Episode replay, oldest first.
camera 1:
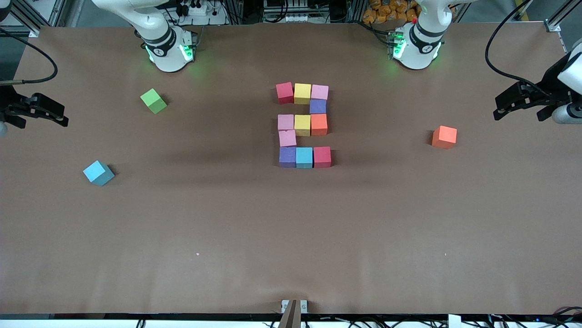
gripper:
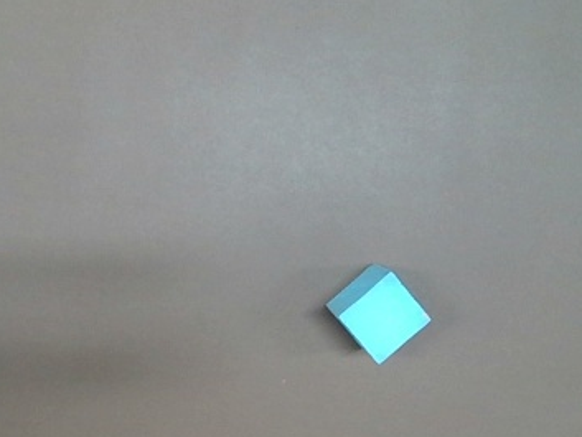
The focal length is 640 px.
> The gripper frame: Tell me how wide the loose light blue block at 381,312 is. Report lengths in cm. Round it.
Approx. 6 cm
